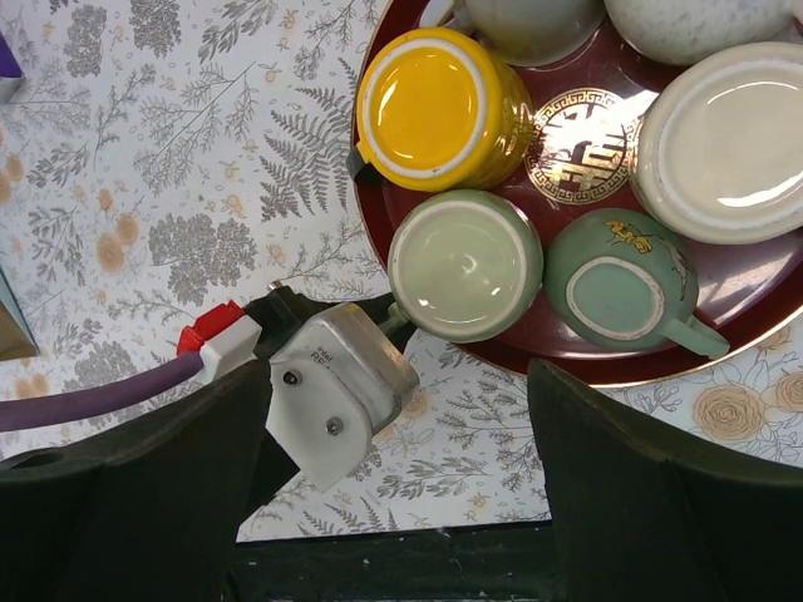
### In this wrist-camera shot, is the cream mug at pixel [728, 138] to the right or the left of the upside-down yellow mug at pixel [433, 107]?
right

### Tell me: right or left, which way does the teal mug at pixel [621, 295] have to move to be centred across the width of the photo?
left

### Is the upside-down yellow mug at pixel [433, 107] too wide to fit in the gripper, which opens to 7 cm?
yep

